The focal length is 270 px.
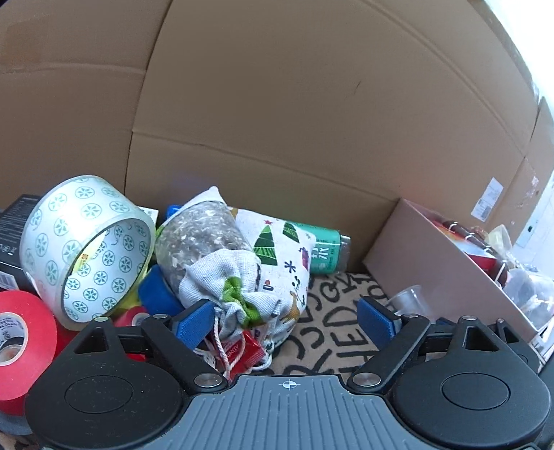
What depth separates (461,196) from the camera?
15.64 inches

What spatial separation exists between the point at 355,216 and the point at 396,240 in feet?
0.225

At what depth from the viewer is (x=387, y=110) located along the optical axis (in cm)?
28.3

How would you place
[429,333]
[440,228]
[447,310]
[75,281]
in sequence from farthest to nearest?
[440,228] > [447,310] > [75,281] > [429,333]

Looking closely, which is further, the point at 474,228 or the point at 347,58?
the point at 474,228

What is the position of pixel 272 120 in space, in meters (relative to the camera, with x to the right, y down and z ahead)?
(-0.005, -0.108, 0.264)

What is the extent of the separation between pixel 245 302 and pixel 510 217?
72.4 cm

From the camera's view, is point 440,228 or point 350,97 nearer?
point 350,97

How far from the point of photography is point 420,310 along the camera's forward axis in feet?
0.843

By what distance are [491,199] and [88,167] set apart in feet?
2.227

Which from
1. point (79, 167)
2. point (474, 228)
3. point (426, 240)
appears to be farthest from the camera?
point (474, 228)

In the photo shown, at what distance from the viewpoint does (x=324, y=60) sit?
0.783ft

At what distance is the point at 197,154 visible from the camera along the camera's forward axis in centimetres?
26.4

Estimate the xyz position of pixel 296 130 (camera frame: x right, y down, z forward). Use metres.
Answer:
(0.020, -0.101, 0.275)

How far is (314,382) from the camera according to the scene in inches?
2.20

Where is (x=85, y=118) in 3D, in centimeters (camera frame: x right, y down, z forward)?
(-19.5, -11.1, 20.7)

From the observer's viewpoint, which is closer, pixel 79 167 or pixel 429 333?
pixel 429 333

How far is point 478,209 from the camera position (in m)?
0.433

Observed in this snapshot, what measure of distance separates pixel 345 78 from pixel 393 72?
0.065 metres

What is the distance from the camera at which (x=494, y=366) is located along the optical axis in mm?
46

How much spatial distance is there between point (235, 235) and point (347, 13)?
25.2 cm

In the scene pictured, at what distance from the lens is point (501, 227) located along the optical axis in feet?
1.053
